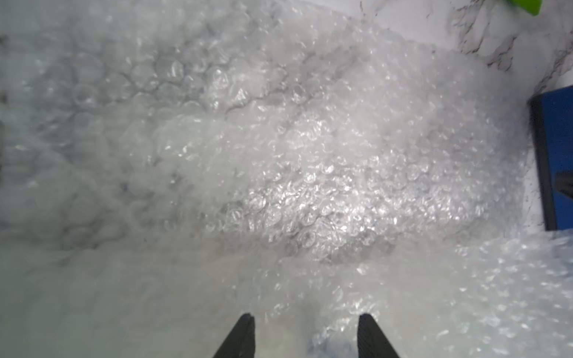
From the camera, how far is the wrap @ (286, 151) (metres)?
Approx. 0.129 m.
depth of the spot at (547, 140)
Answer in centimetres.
Approx. 18.3 cm.
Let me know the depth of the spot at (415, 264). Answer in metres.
Approx. 0.152 m.
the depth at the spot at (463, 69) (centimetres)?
Approx. 17.0 cm.
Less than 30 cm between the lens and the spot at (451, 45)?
Yes.
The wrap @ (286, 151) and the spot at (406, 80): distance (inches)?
Approx. 3.6 in.
